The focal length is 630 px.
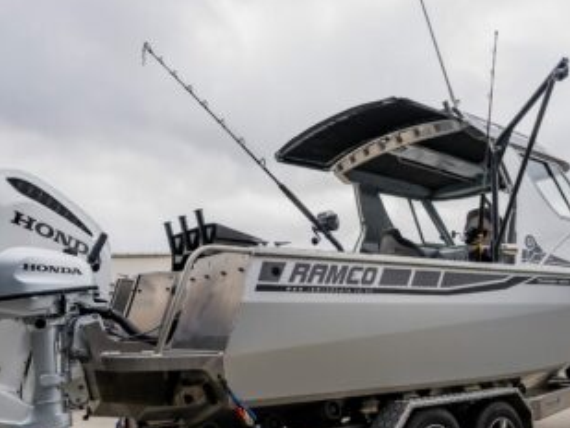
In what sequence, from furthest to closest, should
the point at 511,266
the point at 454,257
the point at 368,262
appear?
the point at 454,257, the point at 511,266, the point at 368,262

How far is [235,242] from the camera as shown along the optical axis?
4.59 metres

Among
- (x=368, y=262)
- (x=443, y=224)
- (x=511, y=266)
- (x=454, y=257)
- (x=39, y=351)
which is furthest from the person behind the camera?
(x=443, y=224)

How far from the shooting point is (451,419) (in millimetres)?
4875

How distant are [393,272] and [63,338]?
2.25 metres

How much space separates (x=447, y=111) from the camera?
19.3 feet

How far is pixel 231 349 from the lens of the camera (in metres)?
3.76

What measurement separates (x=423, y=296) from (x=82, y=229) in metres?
2.47

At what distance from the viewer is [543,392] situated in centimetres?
648

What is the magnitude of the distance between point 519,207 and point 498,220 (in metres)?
0.43

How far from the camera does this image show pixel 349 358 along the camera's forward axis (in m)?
4.29

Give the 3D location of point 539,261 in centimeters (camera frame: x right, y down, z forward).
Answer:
(238, 45, 589)

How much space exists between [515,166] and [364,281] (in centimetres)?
277

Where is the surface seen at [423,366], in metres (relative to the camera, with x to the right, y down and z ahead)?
(1.05, 1.16, 4.73)

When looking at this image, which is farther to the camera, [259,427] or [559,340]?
[559,340]

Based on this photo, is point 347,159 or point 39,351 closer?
point 39,351

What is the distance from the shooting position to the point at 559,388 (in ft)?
21.3

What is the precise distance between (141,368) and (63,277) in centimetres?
71

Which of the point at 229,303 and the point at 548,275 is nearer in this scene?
the point at 229,303

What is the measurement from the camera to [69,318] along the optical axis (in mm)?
3731

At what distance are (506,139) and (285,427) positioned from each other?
10.7ft

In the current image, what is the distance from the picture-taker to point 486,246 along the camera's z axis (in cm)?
573

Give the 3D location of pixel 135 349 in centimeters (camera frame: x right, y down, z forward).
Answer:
(-103, 94, 429)
